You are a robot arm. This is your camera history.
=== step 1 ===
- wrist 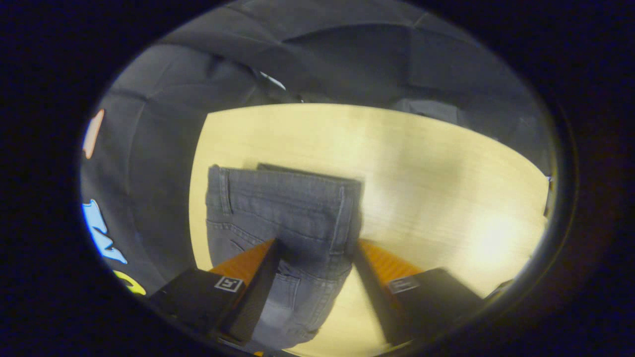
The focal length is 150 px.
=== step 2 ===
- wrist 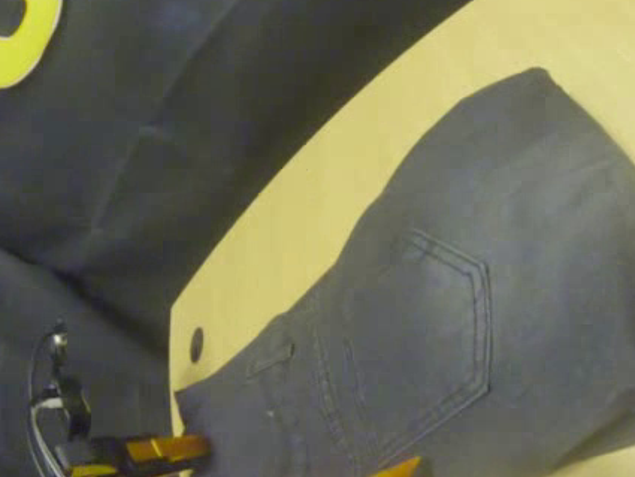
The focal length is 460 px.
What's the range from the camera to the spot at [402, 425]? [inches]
9.6 inches
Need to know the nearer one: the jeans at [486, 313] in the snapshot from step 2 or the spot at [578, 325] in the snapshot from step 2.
The spot at [578, 325] in the snapshot from step 2
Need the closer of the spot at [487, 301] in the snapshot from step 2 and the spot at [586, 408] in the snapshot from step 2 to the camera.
The spot at [586, 408] in the snapshot from step 2
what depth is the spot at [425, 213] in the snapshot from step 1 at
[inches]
3.8 inches
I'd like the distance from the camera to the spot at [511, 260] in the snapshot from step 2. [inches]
8.4 inches
